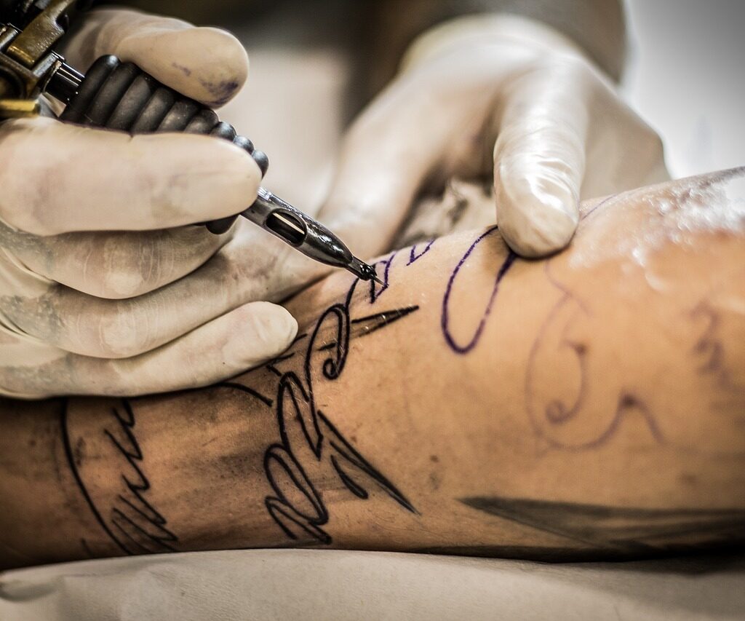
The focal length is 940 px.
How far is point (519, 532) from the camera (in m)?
0.225
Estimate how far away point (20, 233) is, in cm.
23.3
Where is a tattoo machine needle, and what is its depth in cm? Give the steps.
Position in the image: (183, 114)
Opposite edges: (55, 54), (380, 281)
Size in the image = √((380 − 55)² + (281 − 54)²) = 396 px
Actual size ≈ 9.5 cm
Depth = focal length × actual size ÷ size in the image = 940 × 9.5 ÷ 396 = 22.6 cm
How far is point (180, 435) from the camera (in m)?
0.249
